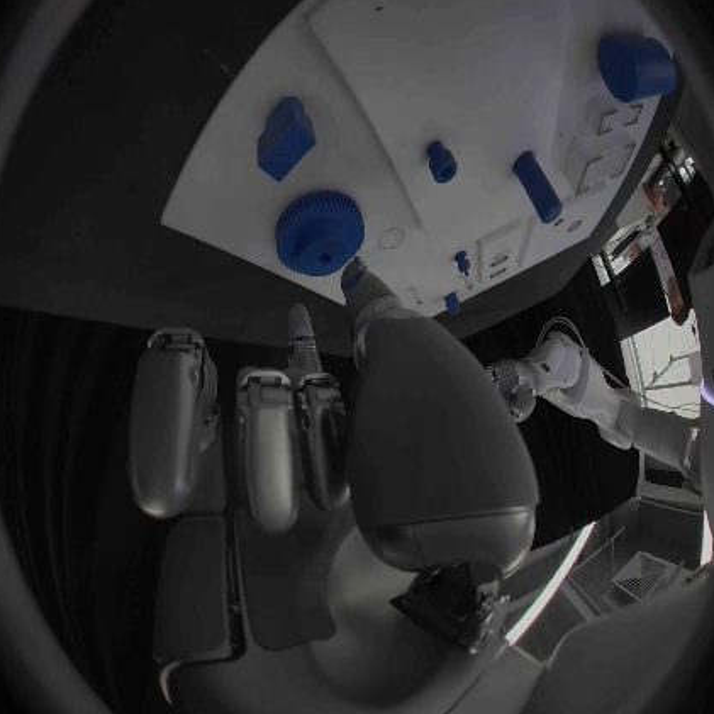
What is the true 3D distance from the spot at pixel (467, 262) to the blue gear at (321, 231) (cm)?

17.1

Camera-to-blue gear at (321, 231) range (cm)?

12.4

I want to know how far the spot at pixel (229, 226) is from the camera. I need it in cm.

11.7

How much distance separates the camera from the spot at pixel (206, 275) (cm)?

15.0

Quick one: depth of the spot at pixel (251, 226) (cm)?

12.4

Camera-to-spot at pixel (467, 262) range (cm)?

22.0

